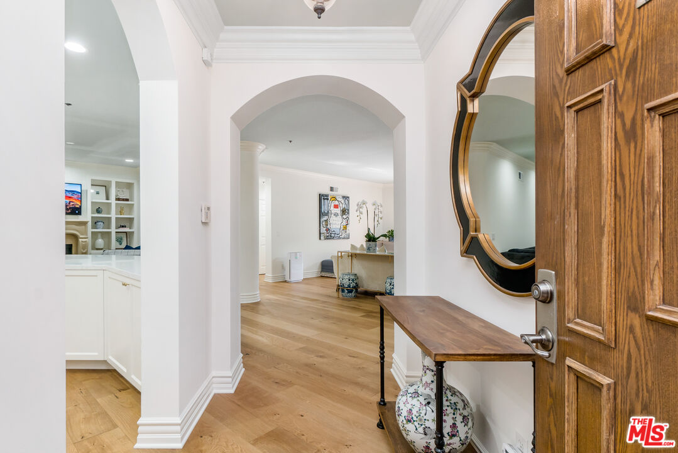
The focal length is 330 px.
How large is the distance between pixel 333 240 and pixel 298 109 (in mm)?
5196

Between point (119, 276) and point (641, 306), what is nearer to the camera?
point (641, 306)

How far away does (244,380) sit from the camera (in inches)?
96.6

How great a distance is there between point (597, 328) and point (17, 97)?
1306mm

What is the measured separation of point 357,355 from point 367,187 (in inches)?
283

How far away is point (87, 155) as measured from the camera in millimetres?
6148

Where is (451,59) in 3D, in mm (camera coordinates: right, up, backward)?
(640, 949, -1876)

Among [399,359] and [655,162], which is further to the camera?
[399,359]

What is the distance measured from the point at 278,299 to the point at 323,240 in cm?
325

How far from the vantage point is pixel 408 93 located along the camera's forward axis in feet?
7.72

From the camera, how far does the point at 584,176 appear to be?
0.65 meters

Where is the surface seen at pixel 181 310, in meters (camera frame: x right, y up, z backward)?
(-0.84, -0.45, -1.75)

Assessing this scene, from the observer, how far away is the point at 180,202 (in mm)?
1745

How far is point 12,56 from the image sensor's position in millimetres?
733

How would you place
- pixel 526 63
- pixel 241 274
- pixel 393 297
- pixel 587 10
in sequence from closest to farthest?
pixel 587 10 → pixel 526 63 → pixel 393 297 → pixel 241 274

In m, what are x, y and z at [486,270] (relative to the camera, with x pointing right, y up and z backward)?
(0.65, -0.19, -1.46)

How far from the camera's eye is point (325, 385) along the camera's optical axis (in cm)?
237

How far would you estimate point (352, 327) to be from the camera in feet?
12.5

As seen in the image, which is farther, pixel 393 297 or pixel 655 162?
pixel 393 297

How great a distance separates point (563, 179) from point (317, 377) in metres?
2.29

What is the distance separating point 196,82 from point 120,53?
1089 millimetres

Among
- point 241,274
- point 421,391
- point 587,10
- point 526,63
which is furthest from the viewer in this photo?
point 241,274

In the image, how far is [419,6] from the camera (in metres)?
2.05
